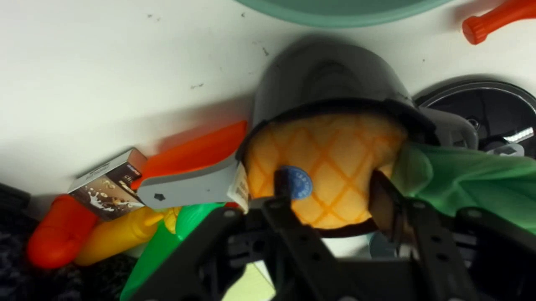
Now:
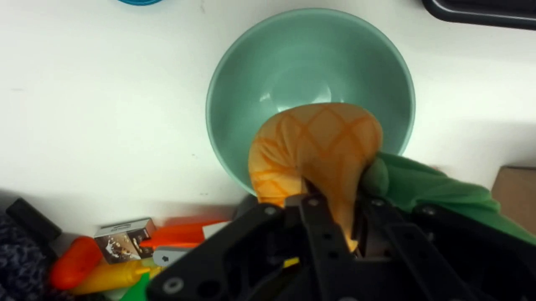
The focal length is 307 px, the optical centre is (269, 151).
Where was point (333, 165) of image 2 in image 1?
moved
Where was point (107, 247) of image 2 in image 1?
[92, 202]
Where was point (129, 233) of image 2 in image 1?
[110, 176]
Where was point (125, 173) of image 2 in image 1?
[61, 86]
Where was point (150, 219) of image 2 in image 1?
[133, 149]
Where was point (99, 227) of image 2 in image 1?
[72, 178]
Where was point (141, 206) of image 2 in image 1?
[113, 133]
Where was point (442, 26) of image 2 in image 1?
out of view
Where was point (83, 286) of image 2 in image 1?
[86, 256]
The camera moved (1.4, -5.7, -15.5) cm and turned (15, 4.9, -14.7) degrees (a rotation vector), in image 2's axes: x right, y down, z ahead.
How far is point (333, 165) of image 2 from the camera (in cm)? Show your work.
In image 1: it moved, so can't triangulate
Estimated depth ≈ 14.2 cm
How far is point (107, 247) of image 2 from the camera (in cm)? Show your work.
In image 1: (92, 202)
Lens distortion: small
Corrected for the turn = (92, 202) rotated by (-15, -4.9, 14.7) degrees = (23, 237)
Shift in x = 23 - 107 = -84 px
Pixels from centre = 23 - 269 = -246 px
Depth = (focal length * move right - pixels from centre * move ahead) / shift = (307 * 1.4 - (-246) * (-15.5)) / (-84) = (429.8 - 3813) / (-84) = -3383.2 / (-84) = 40.3 cm
